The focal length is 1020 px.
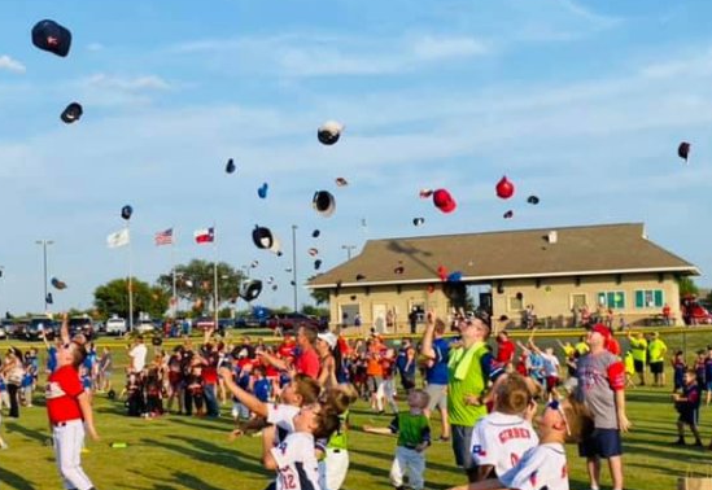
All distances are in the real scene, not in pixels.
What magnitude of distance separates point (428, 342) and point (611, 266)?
175 ft

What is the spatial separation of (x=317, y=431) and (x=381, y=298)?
59.0m

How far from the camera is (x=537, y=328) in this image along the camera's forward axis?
5993 centimetres

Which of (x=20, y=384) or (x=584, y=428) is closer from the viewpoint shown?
(x=584, y=428)

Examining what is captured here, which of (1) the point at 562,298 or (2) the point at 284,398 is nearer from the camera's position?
(2) the point at 284,398

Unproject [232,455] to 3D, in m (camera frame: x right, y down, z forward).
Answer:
(-2.10, 3.60, 17.37)

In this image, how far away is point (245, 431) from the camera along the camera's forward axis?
9050 mm

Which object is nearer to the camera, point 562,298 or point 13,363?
point 13,363

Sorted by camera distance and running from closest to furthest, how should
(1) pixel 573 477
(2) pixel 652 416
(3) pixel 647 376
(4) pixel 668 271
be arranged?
(1) pixel 573 477 → (2) pixel 652 416 → (3) pixel 647 376 → (4) pixel 668 271

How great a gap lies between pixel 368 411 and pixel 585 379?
15.6 m

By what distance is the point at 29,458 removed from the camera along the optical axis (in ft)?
56.7

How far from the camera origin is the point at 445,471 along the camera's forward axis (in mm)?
14871

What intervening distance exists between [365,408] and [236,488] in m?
14.7

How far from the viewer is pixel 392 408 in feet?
90.4

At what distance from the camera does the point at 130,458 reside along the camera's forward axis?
17086 mm

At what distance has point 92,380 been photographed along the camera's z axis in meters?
32.7

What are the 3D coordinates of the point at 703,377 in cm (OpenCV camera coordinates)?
(889, 341, 2680)

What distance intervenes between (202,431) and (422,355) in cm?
1118

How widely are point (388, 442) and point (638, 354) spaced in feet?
59.0

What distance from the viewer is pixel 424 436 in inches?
443

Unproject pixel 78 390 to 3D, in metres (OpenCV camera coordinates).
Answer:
(-3.11, 1.64, 11.32)

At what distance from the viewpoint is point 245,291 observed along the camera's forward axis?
92.5 ft

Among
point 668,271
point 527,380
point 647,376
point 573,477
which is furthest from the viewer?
point 668,271
